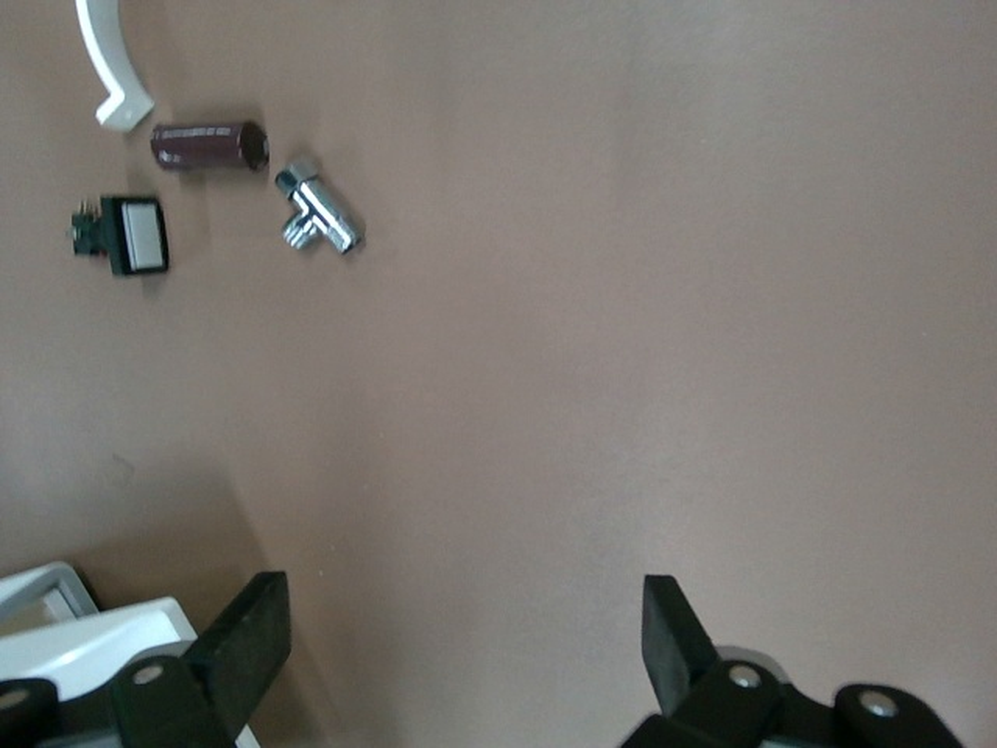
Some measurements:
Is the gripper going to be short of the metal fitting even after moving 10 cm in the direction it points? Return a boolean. true
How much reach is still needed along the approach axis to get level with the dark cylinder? Roughly 20.4 cm ahead of the tips.
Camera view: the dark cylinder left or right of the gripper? Should be left.
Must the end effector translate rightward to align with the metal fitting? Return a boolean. false
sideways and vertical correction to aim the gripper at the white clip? Jog 22.5 cm left and 23.2 cm up.
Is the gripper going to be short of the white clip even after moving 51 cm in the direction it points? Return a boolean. false
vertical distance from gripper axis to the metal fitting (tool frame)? 14.4 cm up relative to the gripper axis.
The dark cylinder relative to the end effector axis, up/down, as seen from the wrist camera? Nudge it 18.5 cm up.
